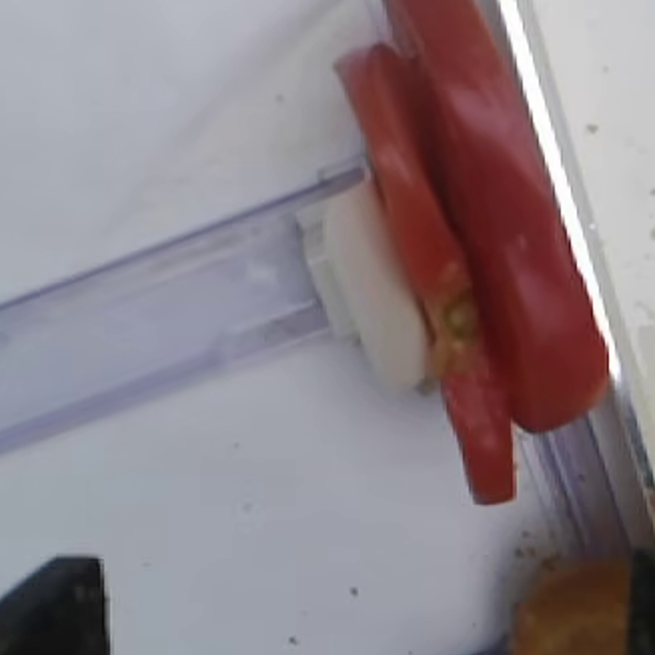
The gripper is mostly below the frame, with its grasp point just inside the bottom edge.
Q1. what's the in-plane offset to the tomato slices located at (491, 303) from the tool tip's line
A1. 0.9 in right / 0.9 in up

Q2. How far does the arm still need to advance before the fingertips are even with the tomato slices located at (491, 303)?
A2. 2.5 in

